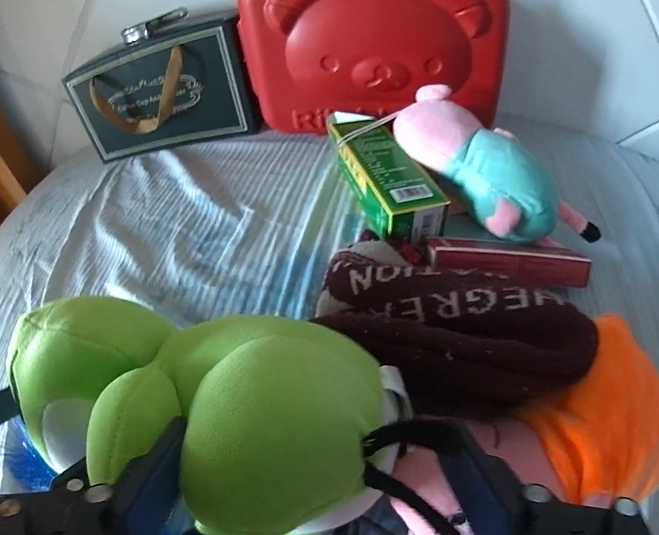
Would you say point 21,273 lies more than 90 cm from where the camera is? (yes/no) No.
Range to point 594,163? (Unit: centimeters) 40.1
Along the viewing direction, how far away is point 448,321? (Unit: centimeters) 16.9
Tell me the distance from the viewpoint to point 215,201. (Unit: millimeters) 360
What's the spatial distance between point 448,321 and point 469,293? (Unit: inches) 0.7
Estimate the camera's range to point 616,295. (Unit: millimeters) 256
